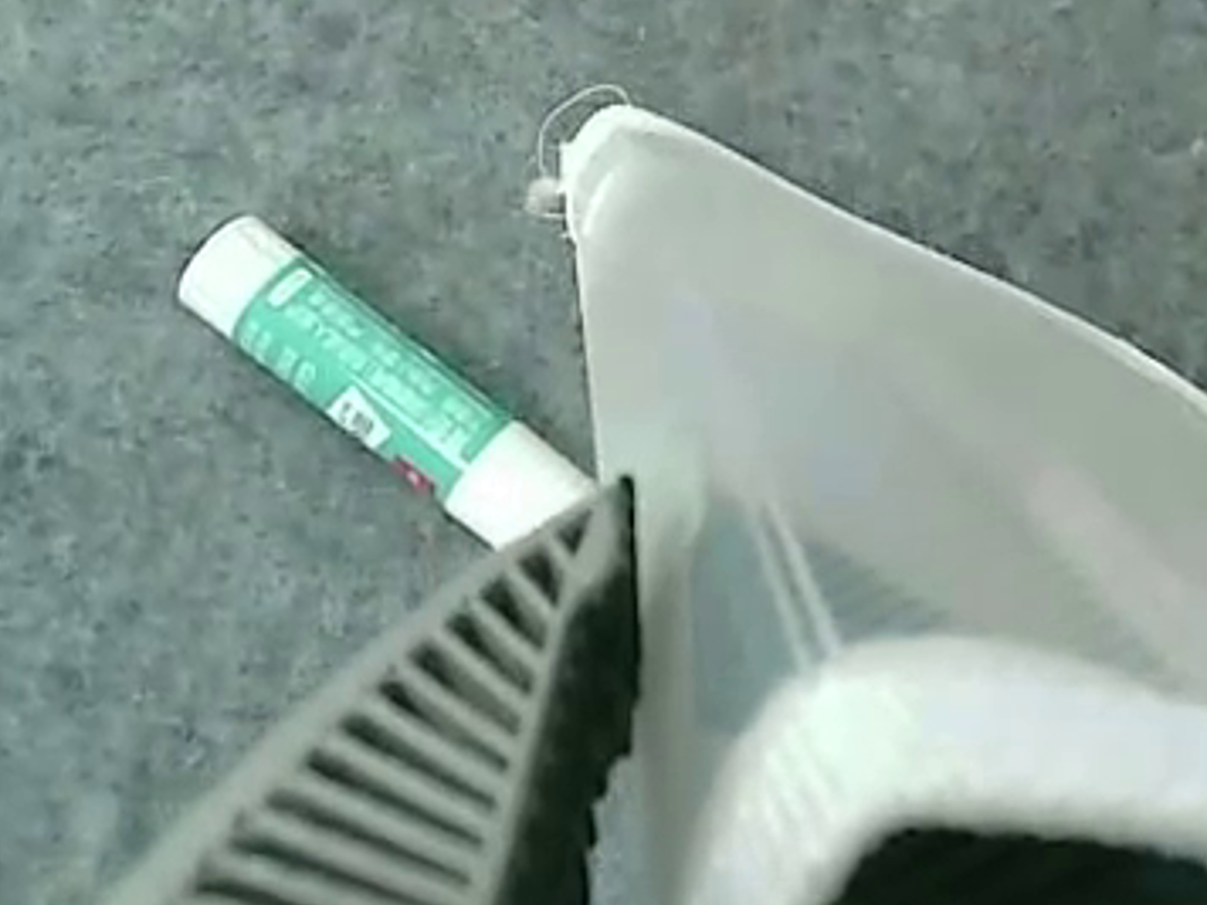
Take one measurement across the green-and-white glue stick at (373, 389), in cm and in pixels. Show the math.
Physical span ≈ 2.0 cm
Edges: (343, 428), (413, 341)
Span in the image = √((413 - 343)² + (428 - 341)²) = 112 px
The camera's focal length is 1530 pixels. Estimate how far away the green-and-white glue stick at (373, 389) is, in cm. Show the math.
Distance from the camera = focal length · physical span / span in the image = 1530 · 2.0 / 112 = 27.3 cm
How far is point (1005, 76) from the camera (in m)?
0.324
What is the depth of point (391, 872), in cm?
9.1
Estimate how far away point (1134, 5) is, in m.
0.333
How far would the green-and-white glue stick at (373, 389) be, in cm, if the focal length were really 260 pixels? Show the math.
Distance from the camera = focal length · physical span / span in the image = 260 · 2.0 / 112 = 4.6 cm
